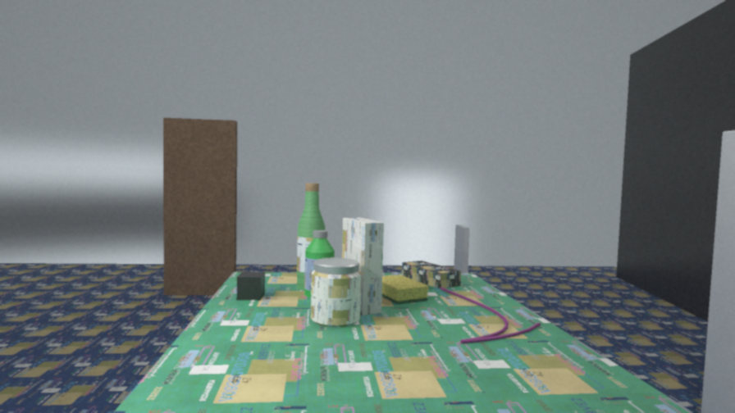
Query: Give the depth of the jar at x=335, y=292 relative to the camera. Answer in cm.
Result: 74.7
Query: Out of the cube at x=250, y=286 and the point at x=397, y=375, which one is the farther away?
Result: cube at x=250, y=286
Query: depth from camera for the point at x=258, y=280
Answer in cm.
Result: 90.2
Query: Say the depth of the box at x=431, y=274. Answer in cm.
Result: 106.2
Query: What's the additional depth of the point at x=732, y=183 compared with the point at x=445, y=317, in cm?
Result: 107.4
